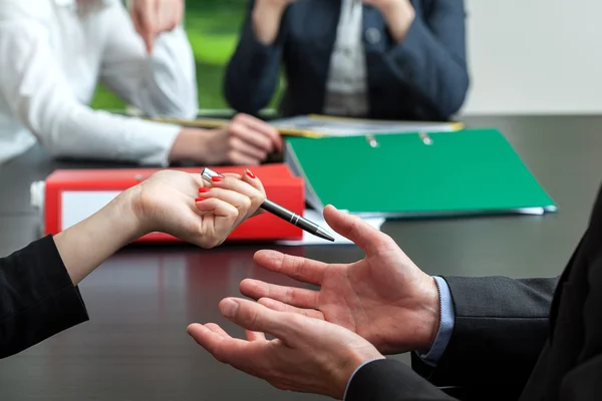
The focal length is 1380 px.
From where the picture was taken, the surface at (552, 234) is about 150.0cm away.
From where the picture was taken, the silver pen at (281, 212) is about 126.3cm away.
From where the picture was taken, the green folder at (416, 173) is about 159.8cm away.
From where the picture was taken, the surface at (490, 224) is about 153.9cm away.
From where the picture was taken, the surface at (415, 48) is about 203.7cm away.
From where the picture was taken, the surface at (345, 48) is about 219.7cm away.
